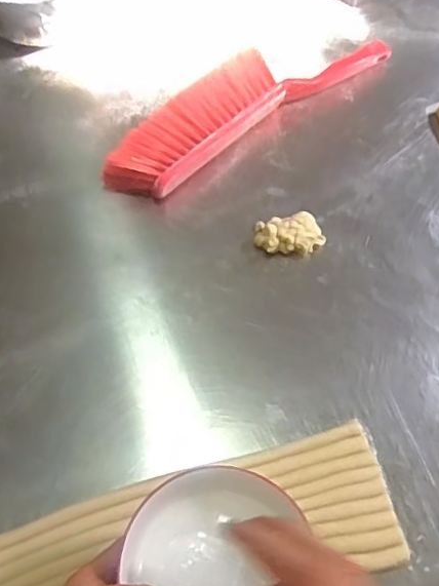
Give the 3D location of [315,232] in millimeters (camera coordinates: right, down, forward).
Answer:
(107, -67, 654)

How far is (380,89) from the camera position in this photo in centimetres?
77.0

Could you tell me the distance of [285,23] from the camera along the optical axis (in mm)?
842

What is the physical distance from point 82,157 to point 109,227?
0.11 m

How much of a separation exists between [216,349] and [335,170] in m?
0.27

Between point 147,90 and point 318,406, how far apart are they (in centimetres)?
53.0

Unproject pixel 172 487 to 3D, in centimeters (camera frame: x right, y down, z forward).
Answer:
(-3.3, 13.9, 41.1)

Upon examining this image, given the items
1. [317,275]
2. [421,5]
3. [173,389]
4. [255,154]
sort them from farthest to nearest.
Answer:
[421,5]
[255,154]
[317,275]
[173,389]

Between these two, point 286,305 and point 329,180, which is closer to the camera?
point 286,305

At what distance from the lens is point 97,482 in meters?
0.54

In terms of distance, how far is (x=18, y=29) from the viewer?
0.77 meters

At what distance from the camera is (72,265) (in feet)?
2.14

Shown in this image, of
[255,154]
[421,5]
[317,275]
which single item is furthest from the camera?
[421,5]

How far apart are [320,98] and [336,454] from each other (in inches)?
18.12

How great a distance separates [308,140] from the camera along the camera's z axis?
736 mm

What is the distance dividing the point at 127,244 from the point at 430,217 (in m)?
0.35

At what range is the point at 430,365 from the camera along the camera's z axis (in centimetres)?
60.5

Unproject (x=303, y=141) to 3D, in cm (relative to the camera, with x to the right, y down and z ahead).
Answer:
(10.4, -18.8, 73.5)

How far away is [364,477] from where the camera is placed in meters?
0.53

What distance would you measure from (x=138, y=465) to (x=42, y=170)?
38.0 centimetres

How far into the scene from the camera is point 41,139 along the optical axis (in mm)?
738

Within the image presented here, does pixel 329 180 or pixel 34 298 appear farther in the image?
pixel 329 180
